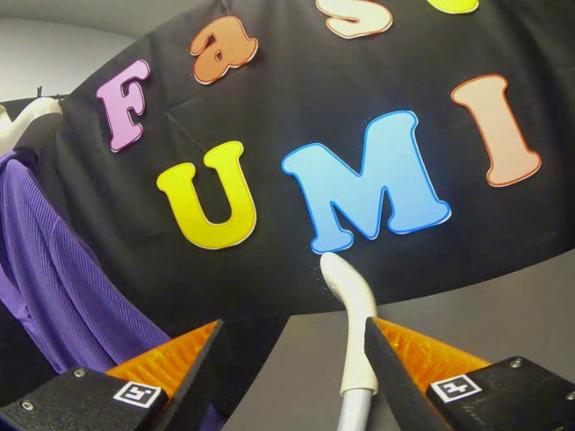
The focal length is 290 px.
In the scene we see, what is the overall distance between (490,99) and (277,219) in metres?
0.65

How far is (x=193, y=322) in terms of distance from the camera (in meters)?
0.85

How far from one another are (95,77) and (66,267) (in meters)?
1.08

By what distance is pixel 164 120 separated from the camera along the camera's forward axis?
81.0cm

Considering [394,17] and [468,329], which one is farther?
[394,17]

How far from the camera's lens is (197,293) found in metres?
0.84

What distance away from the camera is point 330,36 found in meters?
0.62

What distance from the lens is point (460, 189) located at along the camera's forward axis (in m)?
0.59

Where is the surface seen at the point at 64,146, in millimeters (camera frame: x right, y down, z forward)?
(-926, -311, 893)

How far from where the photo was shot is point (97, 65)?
1.75 metres

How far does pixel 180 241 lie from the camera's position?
83.8 centimetres

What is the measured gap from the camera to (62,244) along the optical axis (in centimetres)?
24.9

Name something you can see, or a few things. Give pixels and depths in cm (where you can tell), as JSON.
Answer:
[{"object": "grey table", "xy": [512, 312], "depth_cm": 27.2}, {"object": "shirt", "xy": [51, 273]}, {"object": "white steamer handle", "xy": [351, 330]}, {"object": "pale hanger", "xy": [16, 122]}]

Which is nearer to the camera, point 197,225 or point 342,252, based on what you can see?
point 342,252

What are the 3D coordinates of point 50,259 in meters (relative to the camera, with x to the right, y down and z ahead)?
(-0.268, 0.062, 0.240)

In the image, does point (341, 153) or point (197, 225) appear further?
point (197, 225)

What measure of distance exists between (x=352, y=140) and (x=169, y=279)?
2.359 feet

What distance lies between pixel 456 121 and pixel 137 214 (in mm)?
969
